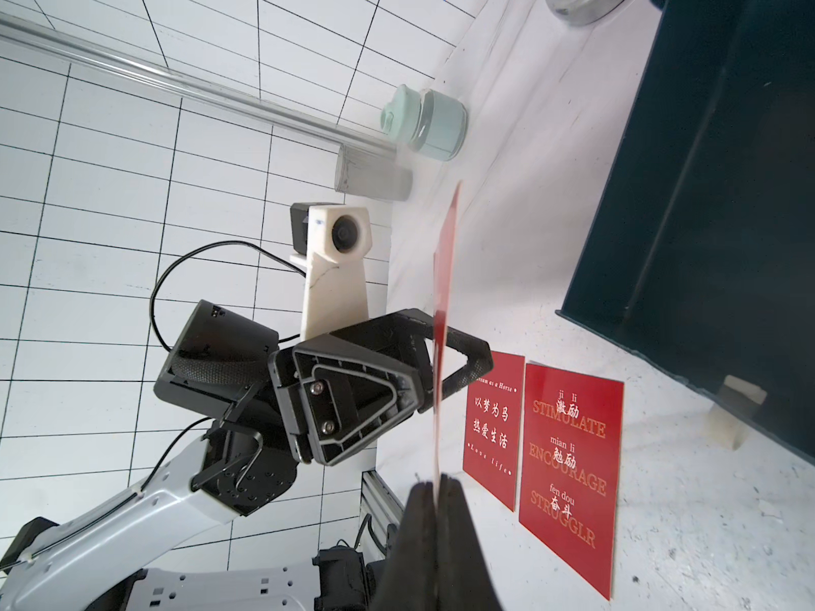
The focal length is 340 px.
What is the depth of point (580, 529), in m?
0.263
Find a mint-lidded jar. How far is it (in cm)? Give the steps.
Location: (422, 119)
Opposite edges: (387, 103), (464, 138)
Apparent span = sqrt((464 - 387)**2 + (138 - 103)**2) = 85 px
True span ~ 11.7 cm
Distance = focal length * true span / apparent span = 340 * 11.7 / 85 = 46.8 cm
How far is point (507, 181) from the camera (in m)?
0.401
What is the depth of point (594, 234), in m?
0.210
